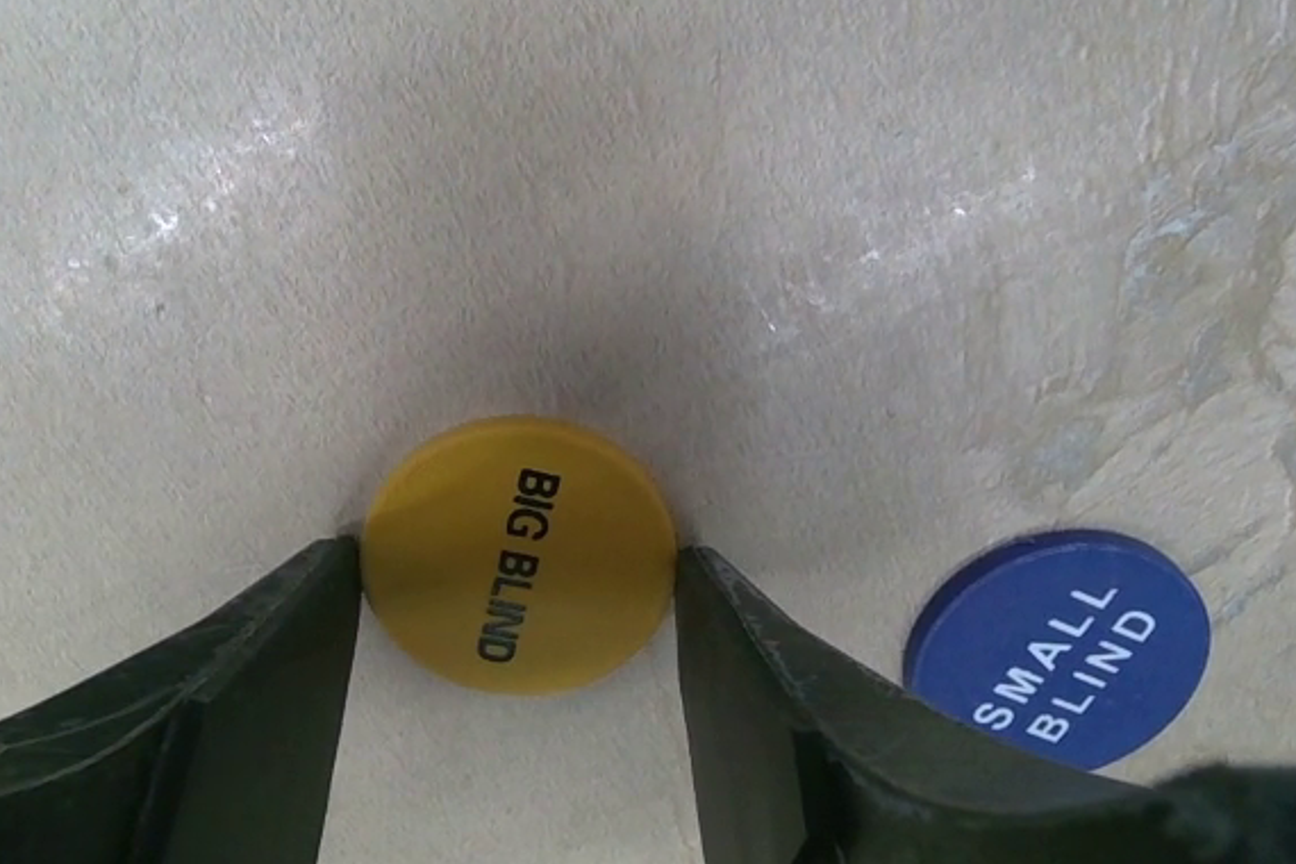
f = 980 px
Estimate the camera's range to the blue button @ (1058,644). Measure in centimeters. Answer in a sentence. The picture puts the blue button @ (1058,644) at a depth of 15.5 cm.
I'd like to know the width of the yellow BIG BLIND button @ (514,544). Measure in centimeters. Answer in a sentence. The physical width of the yellow BIG BLIND button @ (514,544) comes out to 4.6 cm.
